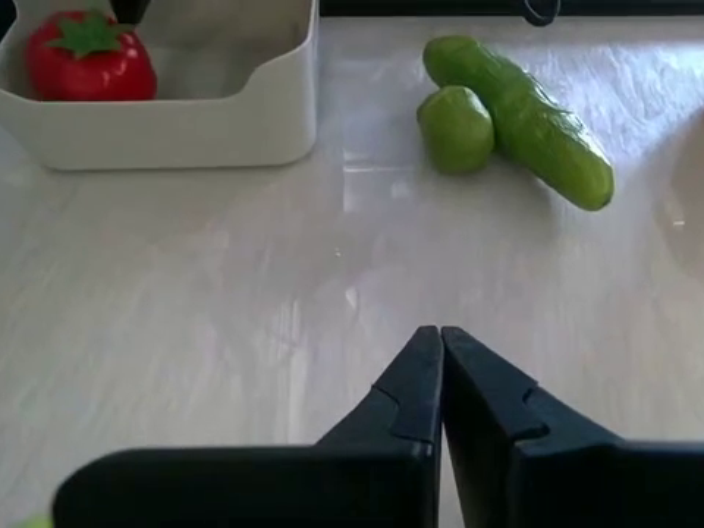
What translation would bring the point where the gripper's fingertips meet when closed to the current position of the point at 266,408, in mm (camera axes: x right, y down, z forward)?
(-62, 50, 126)

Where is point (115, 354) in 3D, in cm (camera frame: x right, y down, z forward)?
(-11.9, 4.6, 25.4)

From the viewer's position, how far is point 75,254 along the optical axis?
0.289m

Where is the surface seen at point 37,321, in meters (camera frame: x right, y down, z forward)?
(-0.165, 0.031, 0.267)

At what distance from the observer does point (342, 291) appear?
10.41 inches

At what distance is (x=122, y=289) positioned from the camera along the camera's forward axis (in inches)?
10.80

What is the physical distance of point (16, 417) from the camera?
0.787ft

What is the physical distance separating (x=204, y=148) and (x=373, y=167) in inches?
4.11

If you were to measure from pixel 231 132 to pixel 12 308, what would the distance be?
150 millimetres

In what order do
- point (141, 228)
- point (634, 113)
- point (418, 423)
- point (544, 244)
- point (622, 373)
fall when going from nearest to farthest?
point (418, 423) < point (622, 373) < point (544, 244) < point (141, 228) < point (634, 113)

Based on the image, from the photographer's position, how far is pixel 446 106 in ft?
0.911

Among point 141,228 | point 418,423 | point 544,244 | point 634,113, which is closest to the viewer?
point 418,423

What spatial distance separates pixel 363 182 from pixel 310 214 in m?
0.041

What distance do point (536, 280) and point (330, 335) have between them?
4.65 inches

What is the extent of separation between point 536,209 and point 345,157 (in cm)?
12.8

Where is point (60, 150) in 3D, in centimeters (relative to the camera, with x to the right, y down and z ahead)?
(-17.4, -6.8, 30.4)

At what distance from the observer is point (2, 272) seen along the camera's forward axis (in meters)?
0.286

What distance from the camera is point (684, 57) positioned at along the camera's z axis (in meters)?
0.362

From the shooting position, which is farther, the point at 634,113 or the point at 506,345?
the point at 634,113

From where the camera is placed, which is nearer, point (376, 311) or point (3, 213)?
point (376, 311)

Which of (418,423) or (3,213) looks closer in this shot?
(418,423)

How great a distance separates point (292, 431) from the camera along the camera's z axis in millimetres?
226

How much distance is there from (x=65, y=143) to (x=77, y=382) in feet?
0.471

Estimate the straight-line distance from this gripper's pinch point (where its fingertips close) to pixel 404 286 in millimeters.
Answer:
156

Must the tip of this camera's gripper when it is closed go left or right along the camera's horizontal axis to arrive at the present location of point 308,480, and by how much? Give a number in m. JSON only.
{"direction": "left", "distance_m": 0.025}

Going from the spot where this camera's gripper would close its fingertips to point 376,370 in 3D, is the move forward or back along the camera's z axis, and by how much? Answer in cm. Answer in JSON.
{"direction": "forward", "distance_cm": 13.2}

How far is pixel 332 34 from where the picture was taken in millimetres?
397
